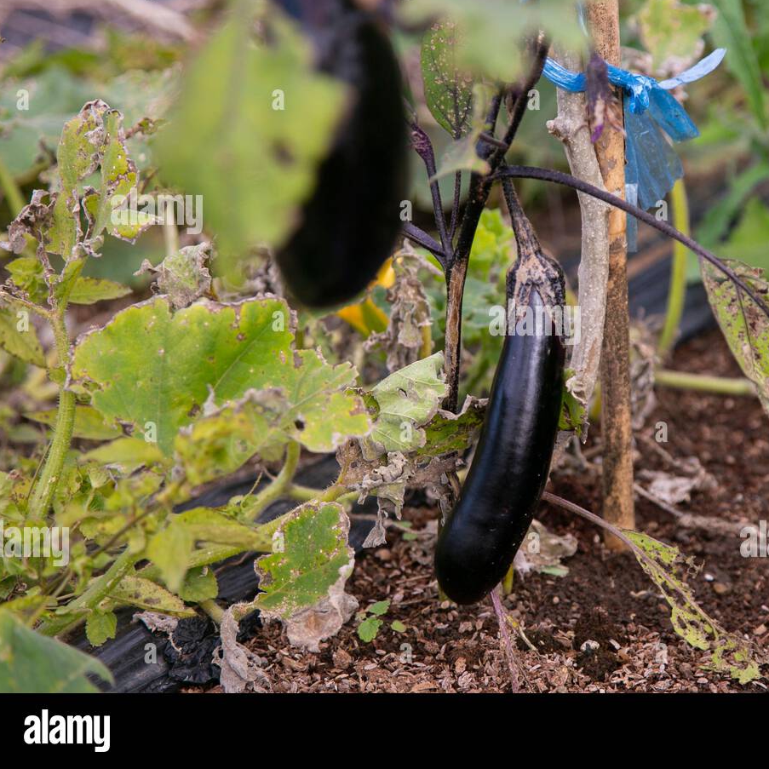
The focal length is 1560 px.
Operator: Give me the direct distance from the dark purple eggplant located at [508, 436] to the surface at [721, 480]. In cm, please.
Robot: Straight line: 31.9cm.
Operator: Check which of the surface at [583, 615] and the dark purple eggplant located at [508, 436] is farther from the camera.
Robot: Farther: the surface at [583, 615]
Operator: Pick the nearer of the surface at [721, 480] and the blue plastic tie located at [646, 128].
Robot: The blue plastic tie located at [646, 128] is closer.
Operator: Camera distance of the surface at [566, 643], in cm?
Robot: Roughly 79.6cm.
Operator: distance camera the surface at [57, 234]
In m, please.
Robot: It's roughly 0.774m from the lens.
